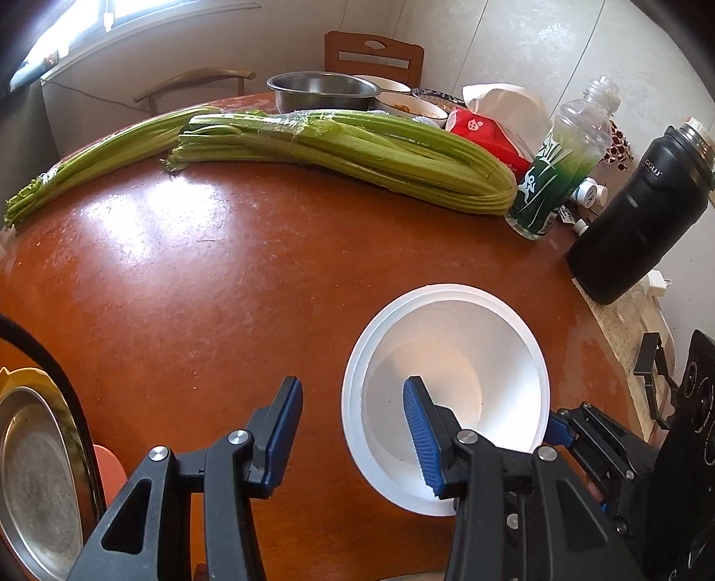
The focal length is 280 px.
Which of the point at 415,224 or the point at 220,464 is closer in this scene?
the point at 220,464

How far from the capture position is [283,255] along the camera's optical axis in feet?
0.687

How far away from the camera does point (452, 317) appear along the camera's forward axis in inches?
5.51

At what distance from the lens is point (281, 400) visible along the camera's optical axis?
0.318ft

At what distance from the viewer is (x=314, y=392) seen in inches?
6.16

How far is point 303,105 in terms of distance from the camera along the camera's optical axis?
0.306 meters

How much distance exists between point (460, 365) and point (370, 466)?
0.083 meters

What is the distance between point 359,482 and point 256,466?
0.300 feet

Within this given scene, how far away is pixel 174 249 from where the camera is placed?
0.638 ft

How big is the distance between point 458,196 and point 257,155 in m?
0.221

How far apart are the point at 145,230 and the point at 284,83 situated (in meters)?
0.300

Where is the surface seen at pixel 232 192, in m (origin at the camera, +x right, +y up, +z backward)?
(-0.122, 0.098, -0.242)

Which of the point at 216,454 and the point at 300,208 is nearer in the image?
the point at 216,454

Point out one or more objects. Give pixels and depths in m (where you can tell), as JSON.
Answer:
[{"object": "brown round table", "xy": [176, 290], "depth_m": 0.175}, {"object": "metal plate", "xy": [36, 470]}, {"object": "red tissue pack", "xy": [485, 130], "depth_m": 0.288}, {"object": "green bottle", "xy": [558, 167], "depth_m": 0.216}, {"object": "black flask", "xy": [639, 212]}, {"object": "steel bowl", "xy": [322, 89]}]

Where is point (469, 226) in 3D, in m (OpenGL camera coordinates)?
(0.121, 0.071, -0.279)

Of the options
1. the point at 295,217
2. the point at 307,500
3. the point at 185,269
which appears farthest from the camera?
the point at 295,217

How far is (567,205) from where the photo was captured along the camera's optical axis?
0.382 meters

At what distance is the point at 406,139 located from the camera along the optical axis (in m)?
0.265
